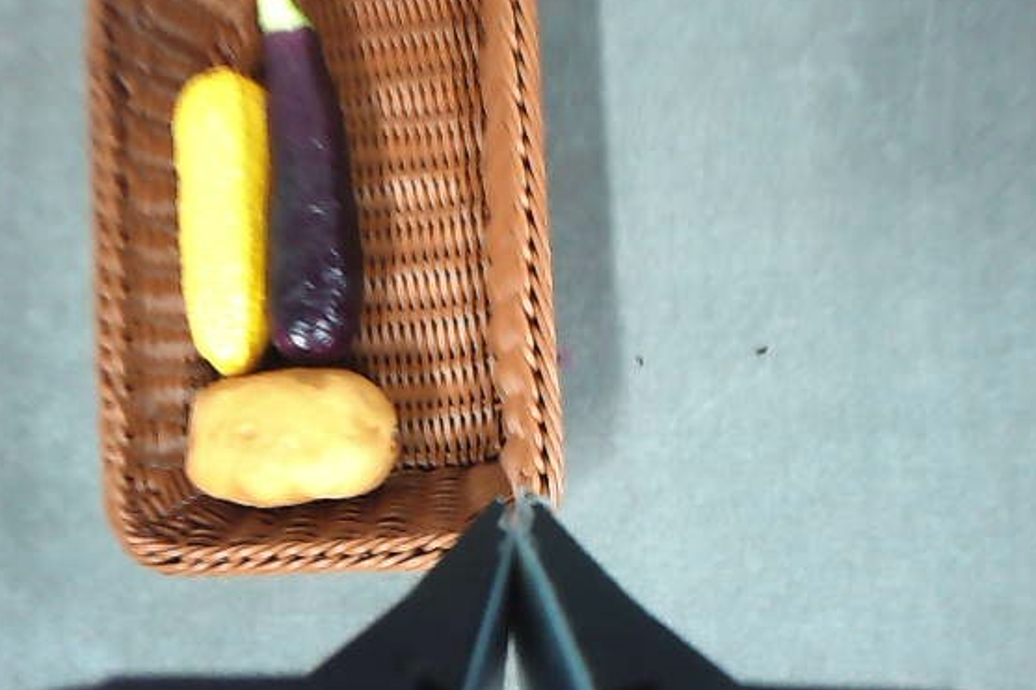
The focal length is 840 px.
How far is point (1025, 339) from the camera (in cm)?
35.0
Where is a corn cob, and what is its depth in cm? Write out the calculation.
Position in the image: (225, 220)
Endpoints: (216, 67), (232, 374)
Apparent span = √((232 − 216)² + (374 − 67)²) = 307 px
Real span ≈ 12.9 cm
Distance from the camera = focal length × real span ÷ apparent span = 840 × 12.9 ÷ 307 = 35.3 cm
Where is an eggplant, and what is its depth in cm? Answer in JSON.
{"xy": [305, 192], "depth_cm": 34.7}
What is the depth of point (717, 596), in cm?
36.5
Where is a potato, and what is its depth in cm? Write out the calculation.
Position in the image: (291, 436)
Endpoints: (188, 437), (397, 437)
Apparent span = 397 − 188 = 209 px
Real span ≈ 8.2 cm
Distance from the camera = focal length × real span ÷ apparent span = 840 × 8.2 ÷ 209 = 33.0 cm
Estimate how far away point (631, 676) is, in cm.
7.8
